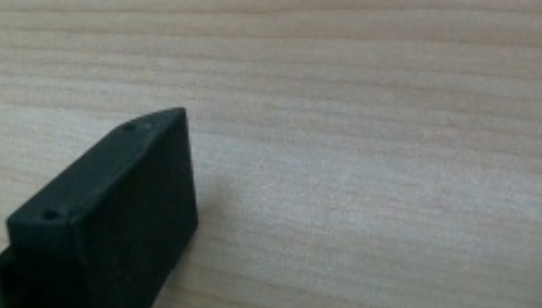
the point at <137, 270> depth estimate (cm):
7.5
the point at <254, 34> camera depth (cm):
12.3
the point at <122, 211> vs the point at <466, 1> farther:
point at <466, 1>
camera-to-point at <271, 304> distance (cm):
9.9
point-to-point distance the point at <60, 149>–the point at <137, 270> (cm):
5.3
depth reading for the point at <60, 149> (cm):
11.8
